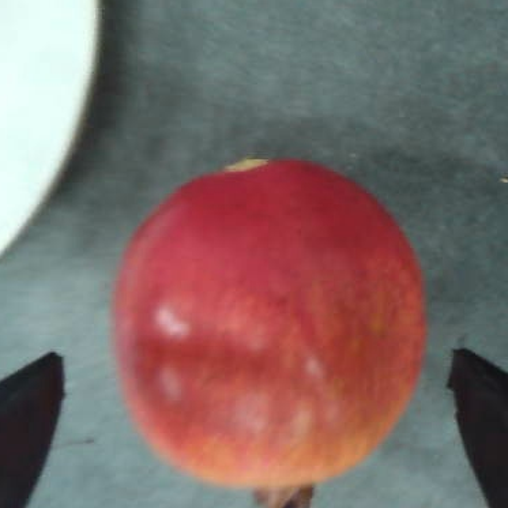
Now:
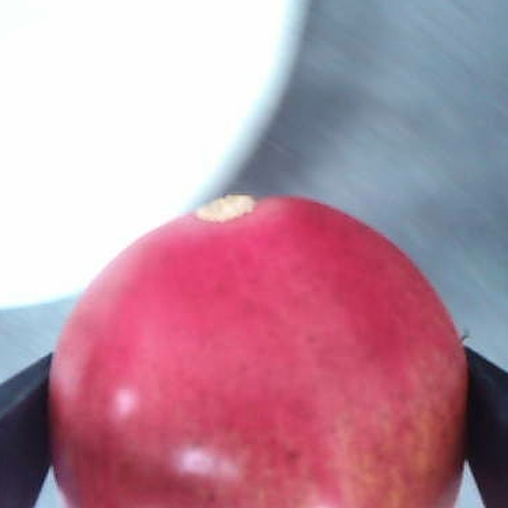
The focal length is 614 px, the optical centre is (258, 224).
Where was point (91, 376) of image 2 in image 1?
moved
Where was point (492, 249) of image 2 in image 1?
hidden
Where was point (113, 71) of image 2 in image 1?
out of view
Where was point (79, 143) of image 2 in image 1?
out of view
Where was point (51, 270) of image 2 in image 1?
out of view
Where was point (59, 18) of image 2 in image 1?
out of view
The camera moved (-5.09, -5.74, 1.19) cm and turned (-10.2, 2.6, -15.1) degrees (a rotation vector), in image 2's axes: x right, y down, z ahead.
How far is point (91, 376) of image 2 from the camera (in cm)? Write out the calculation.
In image 1: it moved, so can't triangulate
Depth: about 9.2 cm
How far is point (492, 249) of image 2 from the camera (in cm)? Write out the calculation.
In image 1: hidden, so can't triangulate
Depth: about 17.6 cm
